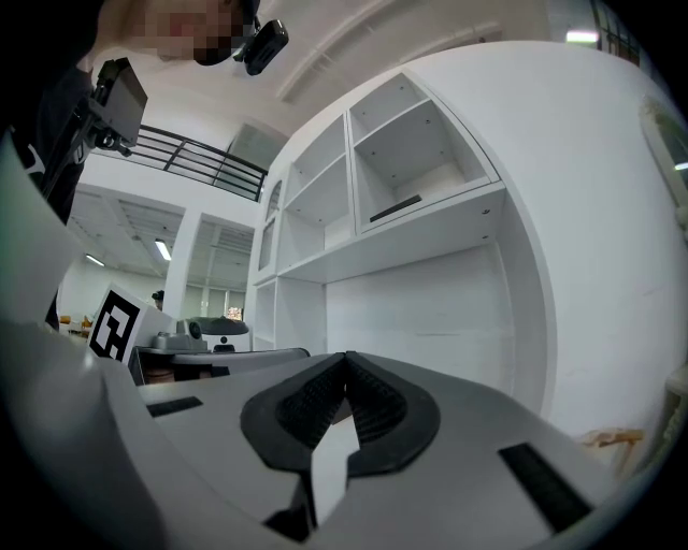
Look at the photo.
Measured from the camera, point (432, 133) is 14 in away.
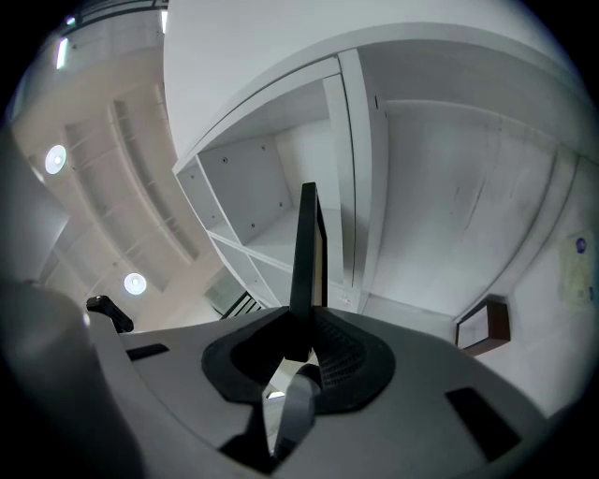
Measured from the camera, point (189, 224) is 125 in away.
